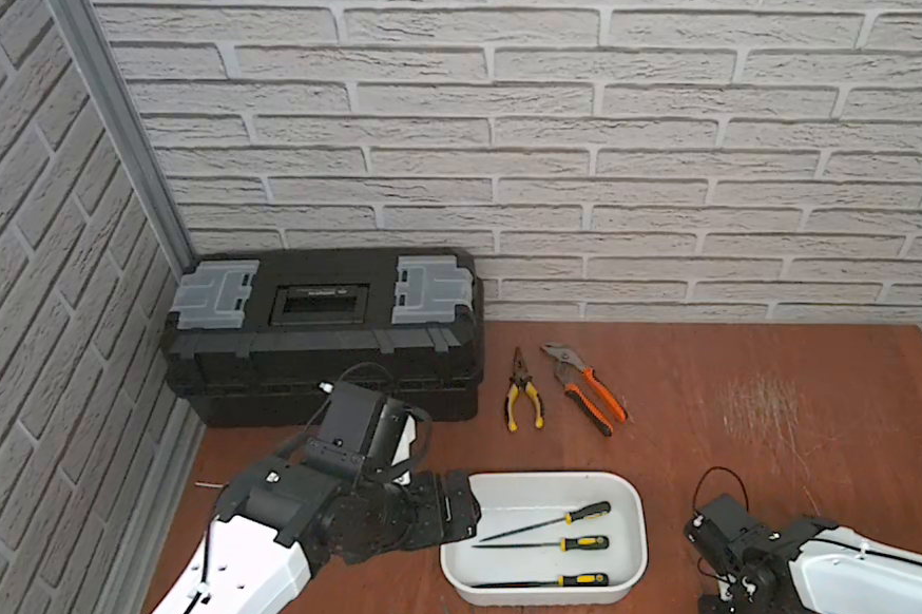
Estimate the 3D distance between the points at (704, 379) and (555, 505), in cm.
32.5
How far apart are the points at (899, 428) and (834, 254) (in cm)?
28.1
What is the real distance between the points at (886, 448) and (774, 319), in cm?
28.9
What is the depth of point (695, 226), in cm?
113.3
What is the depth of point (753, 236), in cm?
114.7
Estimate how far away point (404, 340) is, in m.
0.98
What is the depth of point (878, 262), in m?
1.18
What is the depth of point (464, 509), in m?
0.70
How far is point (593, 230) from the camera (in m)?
1.14
